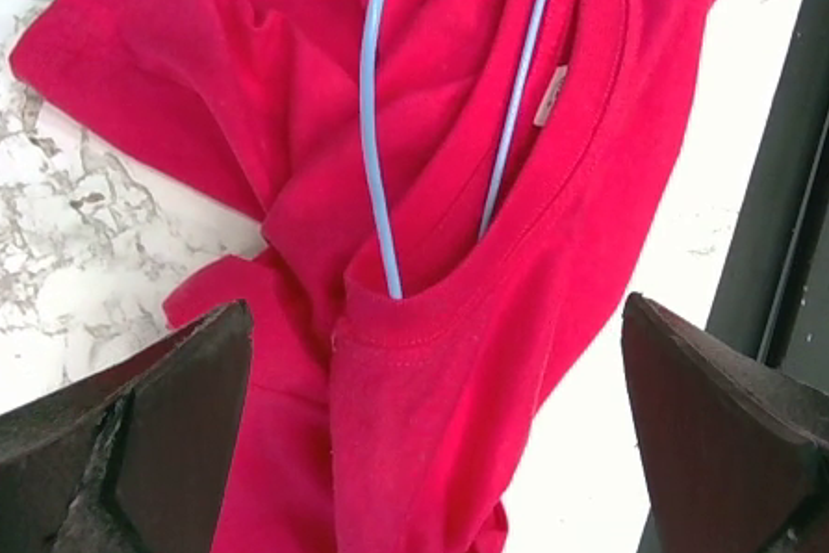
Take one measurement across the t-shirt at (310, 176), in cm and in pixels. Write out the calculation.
Real size ≈ 24.3 cm
Endpoints: (54, 103), (632, 268)
Size in pixels = √((632 − 54)² + (268 − 103)²) = 601 px
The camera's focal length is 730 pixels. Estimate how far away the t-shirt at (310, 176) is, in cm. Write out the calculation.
Depth = focal length × real size / size in pixels = 730 × 24.3 / 601 = 29.5 cm
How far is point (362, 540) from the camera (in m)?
0.229
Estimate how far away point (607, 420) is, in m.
0.298
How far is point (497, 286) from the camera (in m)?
0.260
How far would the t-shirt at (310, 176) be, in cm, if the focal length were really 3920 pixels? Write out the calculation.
Depth = focal length × real size / size in pixels = 3920 × 24.3 / 601 = 158.5 cm
